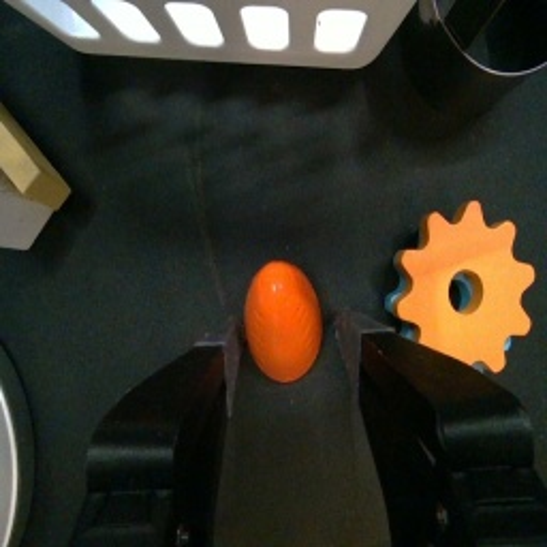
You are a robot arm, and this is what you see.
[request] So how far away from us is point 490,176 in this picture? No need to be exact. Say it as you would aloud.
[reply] Fourteen centimetres.
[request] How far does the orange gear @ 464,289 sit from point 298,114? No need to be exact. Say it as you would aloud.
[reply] Nine centimetres.
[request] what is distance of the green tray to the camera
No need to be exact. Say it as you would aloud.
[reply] Can't see any green tray.
